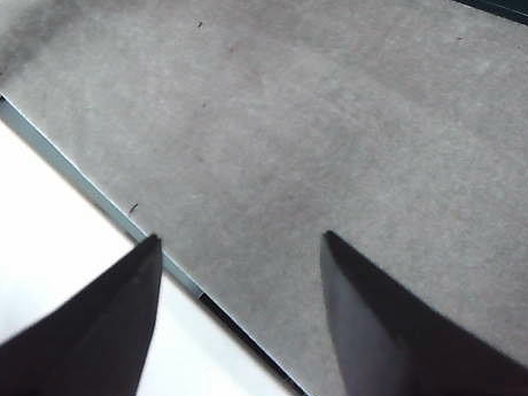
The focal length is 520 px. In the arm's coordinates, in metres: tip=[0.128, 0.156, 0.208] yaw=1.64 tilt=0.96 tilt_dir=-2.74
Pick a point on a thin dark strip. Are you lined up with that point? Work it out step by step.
Thin dark strip: pixel (82, 185)
Going straight down, the gripper lands at: (390, 345)
Gap right in the image ≈ -0.220 m
Gap up in the image ≈ 0.124 m
Image right, in the arm's axes = (cos(yaw), sin(yaw)) = (cos(1.64), sin(1.64)) = (-0.069, 0.998)
Image up, in the arm's axes = (-sin(yaw), cos(yaw)) = (-0.998, -0.069)
Move = gap right × image right + gap up × image up = -0.220 × (-0.069, 0.998) + 0.124 × (-0.998, -0.069) = (-0.109, -0.228) m
Target = tip + move = (0.128, 0.156) + (-0.109, -0.228) = (0.019, -0.072) m
Distance to move = √((-0.109)² + (-0.228)²) = 0.253 m
Lined up (within 0.02 m)? 0.253 ≥ 0.02, so no
